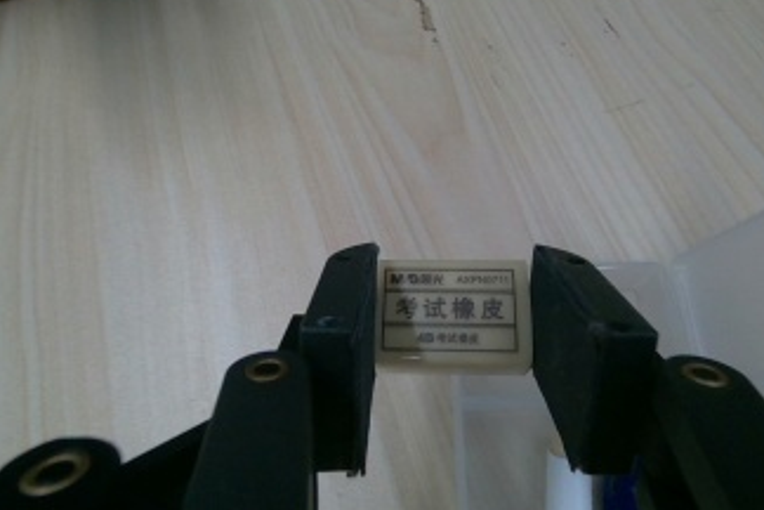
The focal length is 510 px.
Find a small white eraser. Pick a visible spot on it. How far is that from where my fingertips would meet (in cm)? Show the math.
Where the fingertips would meet: pixel (443, 277), depth ≈ 11.2 cm
Small white eraser: pixel (453, 308), depth ≈ 8.9 cm
Ahead = object depth - fingertip depth = 8.9 - 11.2 = -2.3 cm
Right of the fingertips ≈ 0.0 cm
Down from the fingertips ≈ 0.4 cm
Distance = √(ahead² + right² + down²) = √((-2.3)² + 0.0² + 0.4²) = 2.3 cm
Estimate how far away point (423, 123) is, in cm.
21.7
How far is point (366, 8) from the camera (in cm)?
24.8
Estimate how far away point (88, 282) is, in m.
0.19
